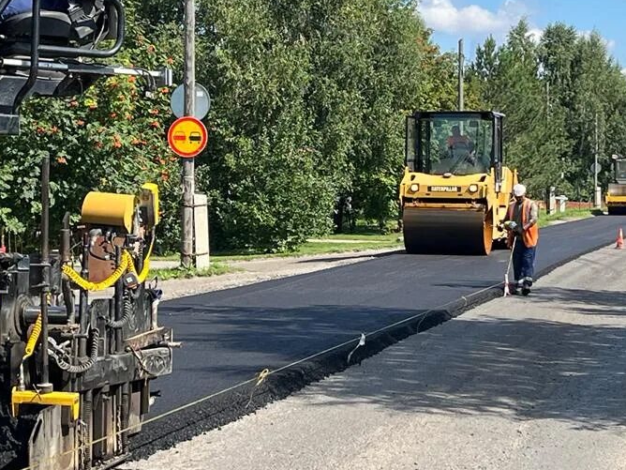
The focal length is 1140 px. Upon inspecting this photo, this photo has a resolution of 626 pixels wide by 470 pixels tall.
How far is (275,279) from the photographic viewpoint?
17.3m

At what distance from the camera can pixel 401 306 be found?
13.6 metres

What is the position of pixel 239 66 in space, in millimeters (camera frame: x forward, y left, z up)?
(29427, 1904, 4364)

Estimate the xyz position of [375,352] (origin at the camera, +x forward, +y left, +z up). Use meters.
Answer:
(10.49, -0.57, -1.07)

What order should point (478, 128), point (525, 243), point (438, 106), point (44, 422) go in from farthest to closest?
point (438, 106) > point (478, 128) > point (525, 243) > point (44, 422)

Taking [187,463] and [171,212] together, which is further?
[171,212]

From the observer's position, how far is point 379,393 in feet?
28.3

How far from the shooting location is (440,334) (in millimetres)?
11793

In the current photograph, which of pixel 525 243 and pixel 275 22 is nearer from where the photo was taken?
pixel 525 243

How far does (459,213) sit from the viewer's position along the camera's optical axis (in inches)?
861

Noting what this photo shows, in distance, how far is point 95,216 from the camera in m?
6.25

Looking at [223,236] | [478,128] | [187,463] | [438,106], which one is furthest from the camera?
[438,106]

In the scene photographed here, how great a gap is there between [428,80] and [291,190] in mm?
17985

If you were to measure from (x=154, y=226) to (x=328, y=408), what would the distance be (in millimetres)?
2206

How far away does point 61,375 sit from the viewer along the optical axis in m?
5.58

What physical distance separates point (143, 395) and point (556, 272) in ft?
48.8

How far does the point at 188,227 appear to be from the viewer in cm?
1938

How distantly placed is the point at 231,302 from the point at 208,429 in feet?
21.0

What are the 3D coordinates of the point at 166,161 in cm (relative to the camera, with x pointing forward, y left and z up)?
(2278, 293, 146)

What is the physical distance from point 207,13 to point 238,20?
4.78 ft

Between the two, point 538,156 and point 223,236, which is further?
point 538,156

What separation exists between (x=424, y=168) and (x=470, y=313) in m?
9.96

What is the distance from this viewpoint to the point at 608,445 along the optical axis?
7.12 meters
